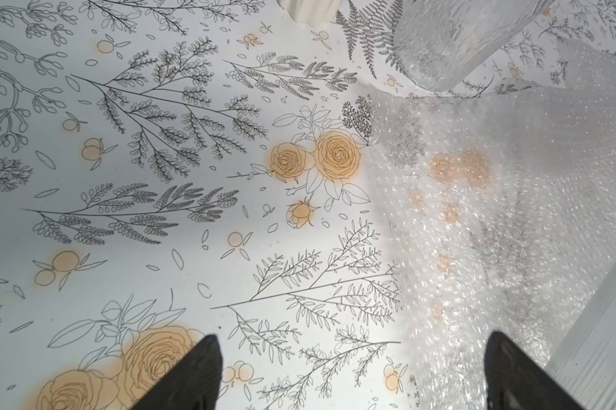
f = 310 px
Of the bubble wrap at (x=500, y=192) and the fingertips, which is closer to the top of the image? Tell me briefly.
The bubble wrap at (x=500, y=192) is closer to the top edge than the fingertips.

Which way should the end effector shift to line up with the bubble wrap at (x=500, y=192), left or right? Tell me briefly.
The bubble wrap at (x=500, y=192)? right.

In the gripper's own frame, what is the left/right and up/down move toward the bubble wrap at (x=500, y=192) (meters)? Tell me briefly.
Move 0.152 m to the right and 0.071 m down.

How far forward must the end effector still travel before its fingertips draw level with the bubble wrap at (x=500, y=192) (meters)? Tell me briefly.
Around 0.208 m to go.

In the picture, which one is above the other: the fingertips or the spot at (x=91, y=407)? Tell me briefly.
In the picture, the fingertips are above the spot at (x=91, y=407).

